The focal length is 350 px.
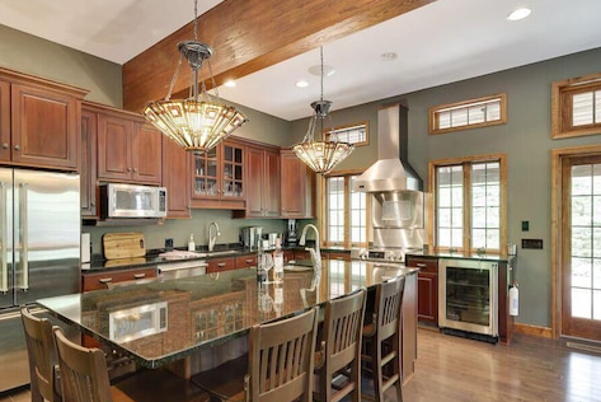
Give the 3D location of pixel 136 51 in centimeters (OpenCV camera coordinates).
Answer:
(-178, -161, 396)

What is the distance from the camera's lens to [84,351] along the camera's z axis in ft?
3.77

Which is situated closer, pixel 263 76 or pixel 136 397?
pixel 136 397

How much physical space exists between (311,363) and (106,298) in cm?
129

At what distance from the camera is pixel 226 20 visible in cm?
309

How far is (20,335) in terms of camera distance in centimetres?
284

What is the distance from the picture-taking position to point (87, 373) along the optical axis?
1162 mm

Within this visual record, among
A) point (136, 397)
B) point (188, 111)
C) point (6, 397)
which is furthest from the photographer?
point (6, 397)

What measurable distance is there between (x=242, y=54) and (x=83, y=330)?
2.33 meters

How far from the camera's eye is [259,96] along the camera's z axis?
5.41m

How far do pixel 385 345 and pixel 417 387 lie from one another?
0.47m

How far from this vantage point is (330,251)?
5.65 metres

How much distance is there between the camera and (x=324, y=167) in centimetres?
366

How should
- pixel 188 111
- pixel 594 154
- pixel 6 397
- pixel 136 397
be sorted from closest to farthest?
pixel 136 397, pixel 188 111, pixel 6 397, pixel 594 154

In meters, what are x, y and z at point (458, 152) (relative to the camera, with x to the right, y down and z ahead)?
(2.14, -0.65, 4.84)

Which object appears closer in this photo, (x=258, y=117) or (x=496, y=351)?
(x=496, y=351)

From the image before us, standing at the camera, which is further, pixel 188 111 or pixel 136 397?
pixel 188 111

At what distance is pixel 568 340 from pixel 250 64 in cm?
452

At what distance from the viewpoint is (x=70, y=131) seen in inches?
128

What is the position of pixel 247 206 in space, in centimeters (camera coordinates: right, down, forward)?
(-83, 10, 551)

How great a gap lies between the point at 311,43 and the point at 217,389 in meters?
2.37

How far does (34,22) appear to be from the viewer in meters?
3.40

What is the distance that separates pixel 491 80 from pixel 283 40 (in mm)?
3224
